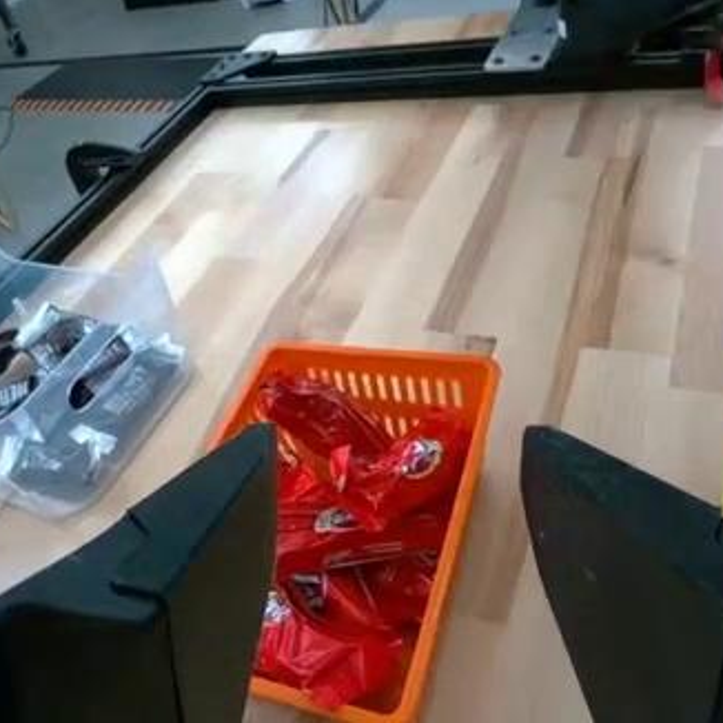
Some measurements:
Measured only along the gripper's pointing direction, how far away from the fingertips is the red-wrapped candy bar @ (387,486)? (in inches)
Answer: Around 5.2 in to go.
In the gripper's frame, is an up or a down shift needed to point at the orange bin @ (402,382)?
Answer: To aim directly at the orange bin @ (402,382), the end effector must shift, in its own frame, down.
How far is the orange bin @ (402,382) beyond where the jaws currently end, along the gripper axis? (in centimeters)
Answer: It's 20.0 cm.
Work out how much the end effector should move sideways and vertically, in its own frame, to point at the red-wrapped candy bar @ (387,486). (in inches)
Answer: Move the gripper 0.3 in to the right and 3.5 in down.
